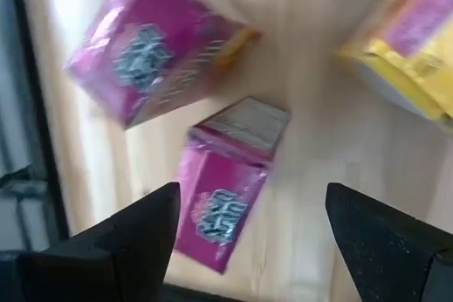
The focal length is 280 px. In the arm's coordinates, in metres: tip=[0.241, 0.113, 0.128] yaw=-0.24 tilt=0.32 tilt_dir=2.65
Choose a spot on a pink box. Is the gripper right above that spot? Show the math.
Pink box: pixel (234, 140)
Going straight down, the gripper lands at: (268, 176)
Gap right in the image ≈ -0.019 m
Gap up in the image ≈ 0.014 m
Image right, in the arm's axes = (cos(yaw), sin(yaw)) = (cos(-0.24), sin(-0.24)) = (0.971, -0.238)
Image up, in the arm's axes = (-sin(yaw), cos(yaw)) = (0.238, 0.971)
Move = gap right × image right + gap up × image up = -0.019 × (0.971, -0.238) + 0.014 × (0.238, 0.971) = (-0.015, 0.018) m
New position = tip + move = (0.241, 0.113) + (-0.015, 0.018) = (0.226, 0.131) m
Length of the move = √((-0.015)² + 0.018²) = 0.023 m
Lined up (within 0.02 m)? 0.023 ≥ 0.02, so no
